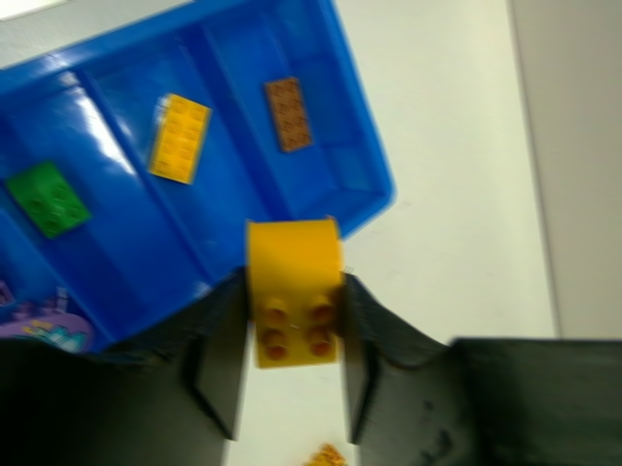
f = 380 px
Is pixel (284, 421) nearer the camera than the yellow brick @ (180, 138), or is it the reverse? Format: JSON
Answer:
{"answer": "yellow brick @ (180, 138)"}
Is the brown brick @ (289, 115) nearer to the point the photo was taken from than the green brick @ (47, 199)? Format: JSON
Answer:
{"answer": false}
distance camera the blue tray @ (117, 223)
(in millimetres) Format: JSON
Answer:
{"answer_mm": 302}
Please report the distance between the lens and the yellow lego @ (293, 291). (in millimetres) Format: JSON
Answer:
{"answer_mm": 128}
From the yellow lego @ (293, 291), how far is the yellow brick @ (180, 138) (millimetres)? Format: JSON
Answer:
{"answer_mm": 215}
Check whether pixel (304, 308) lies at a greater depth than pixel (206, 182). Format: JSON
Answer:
{"answer": false}
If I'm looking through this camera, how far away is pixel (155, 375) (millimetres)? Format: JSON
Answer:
{"answer_mm": 57}
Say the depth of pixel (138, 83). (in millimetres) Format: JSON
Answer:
{"answer_mm": 290}
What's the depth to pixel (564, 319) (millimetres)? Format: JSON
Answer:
{"answer_mm": 738}
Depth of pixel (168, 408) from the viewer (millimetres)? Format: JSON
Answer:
{"answer_mm": 62}
